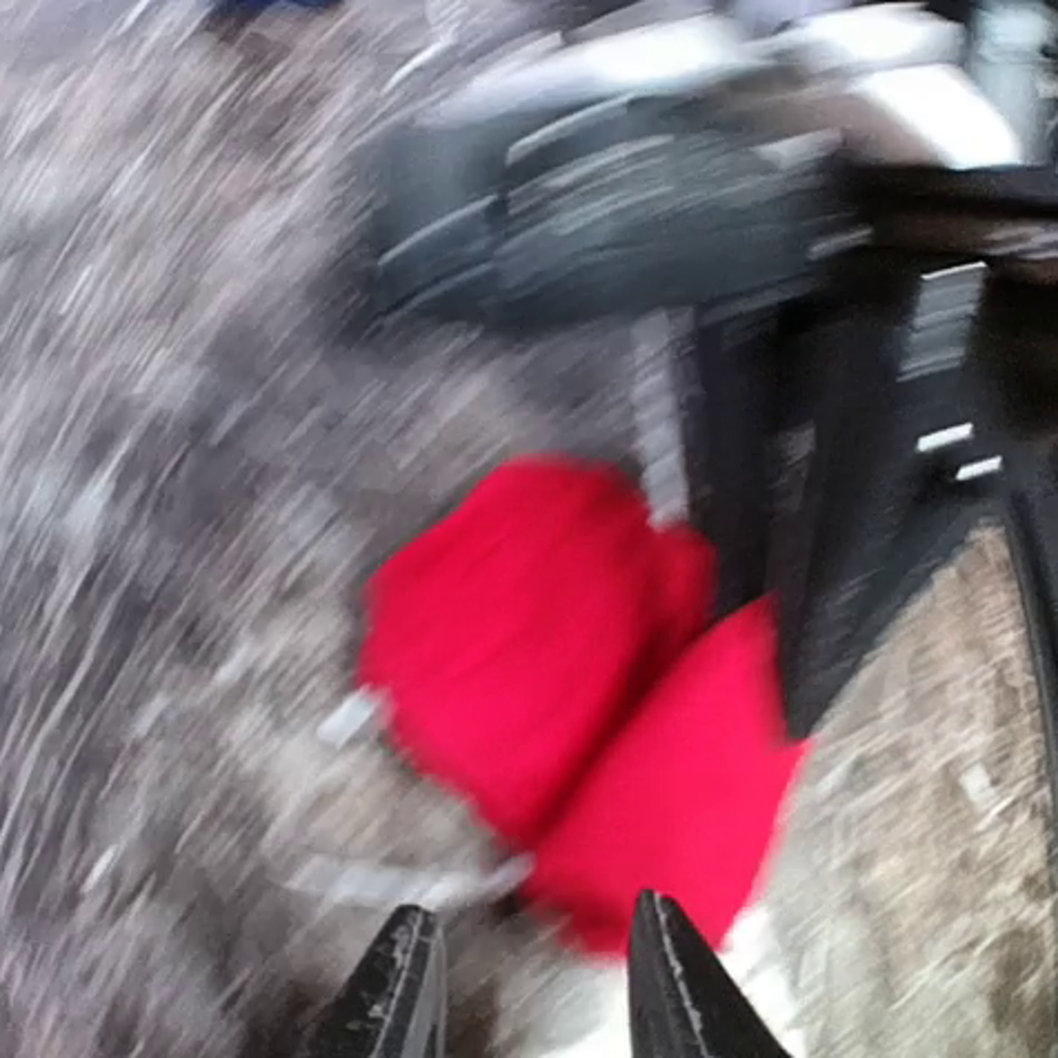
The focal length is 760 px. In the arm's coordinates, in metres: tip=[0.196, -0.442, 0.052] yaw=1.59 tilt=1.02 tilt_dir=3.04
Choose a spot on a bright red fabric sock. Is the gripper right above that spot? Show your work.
Bright red fabric sock: at (525, 623)
Going straight down, the gripper lands at: (491, 941)
Gap right in the image ≈ 0.005 m
Gap up in the image ≈ 0.059 m
Image right, in the arm's axes = (cos(yaw), sin(yaw)) = (cos(1.59), sin(1.59)) = (-0.019, 1.000)
Image up, in the arm's axes = (-sin(yaw), cos(yaw)) = (-1.000, -0.019)
Move = gap right * image right + gap up * image up = 0.005 * (-0.019, 1.000) + 0.059 * (-1.000, -0.019) = (-0.059, 0.004) m
Goal = tip + move = (0.196, -0.442) + (-0.059, 0.004) = (0.137, -0.438) m
Distance to move = sqrt((-0.059)^2 + 0.004^2) = 0.059 m
Lined up (within 0.02 m)? 0.059 >= 0.02, so no
